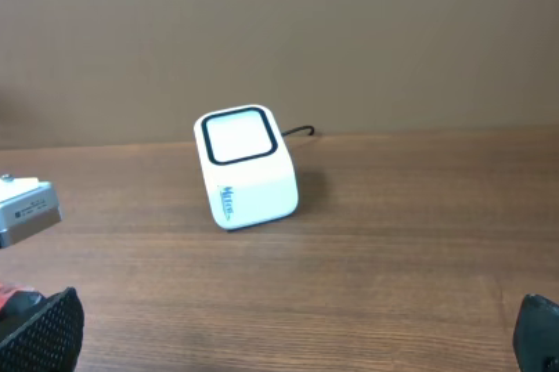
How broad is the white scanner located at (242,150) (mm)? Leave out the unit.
86

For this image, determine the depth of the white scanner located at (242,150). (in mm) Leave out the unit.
462

